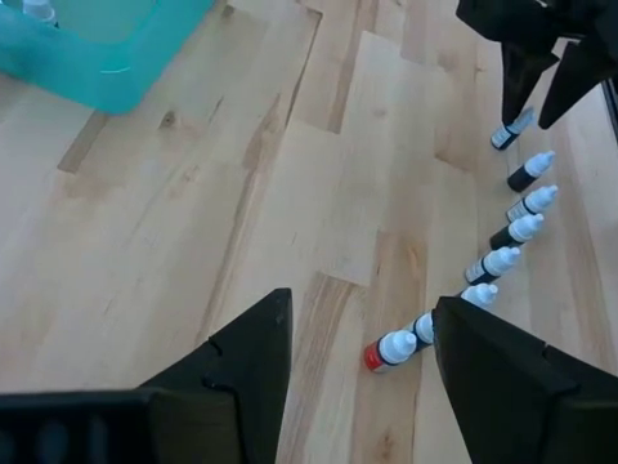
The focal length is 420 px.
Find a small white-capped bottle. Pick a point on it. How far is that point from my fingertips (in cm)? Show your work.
Where the fingertips would meet: at (367, 308), depth ≈ 11.0 cm
Small white-capped bottle: at (529, 172), depth ≈ 36.4 cm
Forward = object depth - fingertip depth = 36.4 - 11.0 = 25.4 cm
Right of the fingertips ≈ 16.6 cm
Down from the fingertips ≈ -7.5 cm
Distance = √(forward² + right² + down²) = √(25.4² + 16.6² + (-7.5)²) = 31.3 cm
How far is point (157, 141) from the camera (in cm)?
29.4
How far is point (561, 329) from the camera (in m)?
0.324
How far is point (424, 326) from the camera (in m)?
0.252
